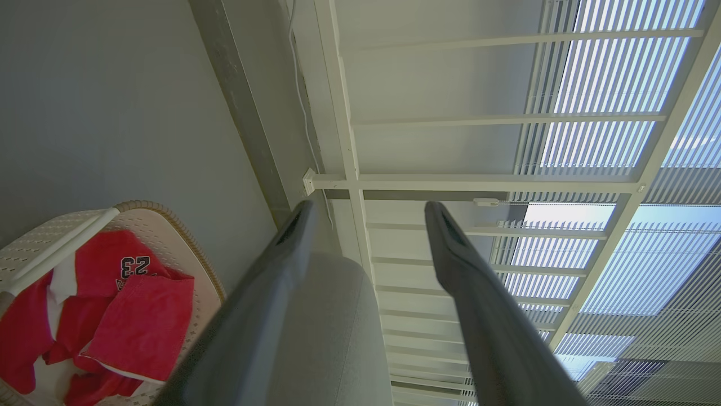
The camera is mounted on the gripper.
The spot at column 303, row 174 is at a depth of 0.93 m.
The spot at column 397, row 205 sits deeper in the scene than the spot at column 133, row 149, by 0.73 m.
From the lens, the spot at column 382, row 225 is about 1.05 m away.
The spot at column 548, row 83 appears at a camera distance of 0.81 m.
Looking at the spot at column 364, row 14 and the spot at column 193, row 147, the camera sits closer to the spot at column 193, row 147.
